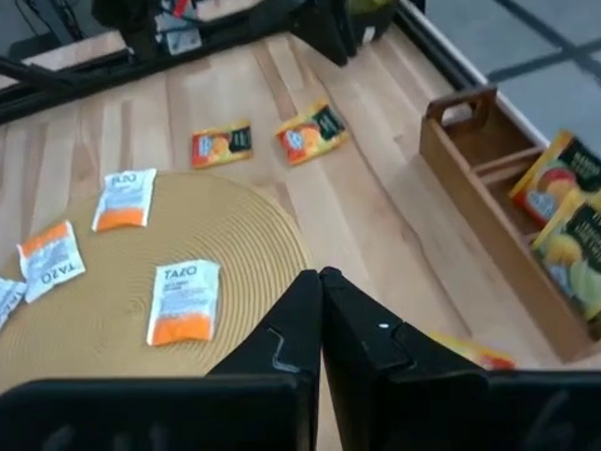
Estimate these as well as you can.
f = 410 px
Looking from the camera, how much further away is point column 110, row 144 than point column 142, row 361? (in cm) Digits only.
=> 18.8
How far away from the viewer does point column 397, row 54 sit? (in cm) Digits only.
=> 54.8
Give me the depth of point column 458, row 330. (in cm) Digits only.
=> 32.9
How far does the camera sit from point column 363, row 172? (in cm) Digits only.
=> 44.0
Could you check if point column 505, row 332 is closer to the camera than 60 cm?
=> Yes
